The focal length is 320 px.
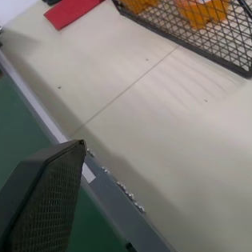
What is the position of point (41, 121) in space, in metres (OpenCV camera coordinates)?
(-0.064, -0.003, 0.250)

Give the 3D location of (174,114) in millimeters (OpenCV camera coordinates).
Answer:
(45, -11, 295)

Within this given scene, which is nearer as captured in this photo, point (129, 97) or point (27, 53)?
point (129, 97)

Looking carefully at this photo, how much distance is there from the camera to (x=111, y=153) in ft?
0.990

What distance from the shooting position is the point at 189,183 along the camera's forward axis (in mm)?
243

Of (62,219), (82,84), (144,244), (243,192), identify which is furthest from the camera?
(82,84)

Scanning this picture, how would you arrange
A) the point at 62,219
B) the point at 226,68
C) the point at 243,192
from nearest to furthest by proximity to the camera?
the point at 62,219 → the point at 243,192 → the point at 226,68

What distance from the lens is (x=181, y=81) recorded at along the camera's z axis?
1.040 ft

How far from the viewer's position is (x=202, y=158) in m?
0.251

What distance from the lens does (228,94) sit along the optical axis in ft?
0.910

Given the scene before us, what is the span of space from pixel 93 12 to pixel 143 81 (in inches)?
8.23

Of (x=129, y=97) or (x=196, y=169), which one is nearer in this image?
(x=196, y=169)

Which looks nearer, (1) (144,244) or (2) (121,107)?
(1) (144,244)

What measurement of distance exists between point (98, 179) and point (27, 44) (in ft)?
1.343

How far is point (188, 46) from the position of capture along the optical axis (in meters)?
0.339

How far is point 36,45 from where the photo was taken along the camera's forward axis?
20.40 inches

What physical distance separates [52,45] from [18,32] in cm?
12.7

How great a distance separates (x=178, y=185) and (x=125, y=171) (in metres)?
0.054

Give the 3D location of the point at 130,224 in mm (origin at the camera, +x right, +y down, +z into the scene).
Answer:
(2, 49, 158)

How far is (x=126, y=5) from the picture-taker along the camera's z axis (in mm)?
426

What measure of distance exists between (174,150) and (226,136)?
0.149 ft

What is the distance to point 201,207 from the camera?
0.226 meters

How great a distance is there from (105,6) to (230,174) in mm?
358
